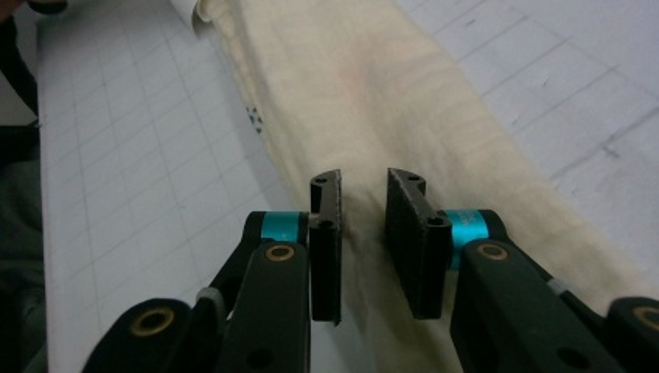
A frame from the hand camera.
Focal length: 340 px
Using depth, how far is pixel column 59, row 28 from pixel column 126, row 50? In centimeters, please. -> approx. 9.9 cm
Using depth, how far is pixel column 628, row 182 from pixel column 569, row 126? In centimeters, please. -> approx. 2.4 cm
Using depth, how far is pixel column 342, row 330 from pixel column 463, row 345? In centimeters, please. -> approx. 4.1 cm
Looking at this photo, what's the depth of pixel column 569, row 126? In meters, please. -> approx. 0.112 m
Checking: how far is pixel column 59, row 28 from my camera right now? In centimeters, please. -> approx. 26.5 cm
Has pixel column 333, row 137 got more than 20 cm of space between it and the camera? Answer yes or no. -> no
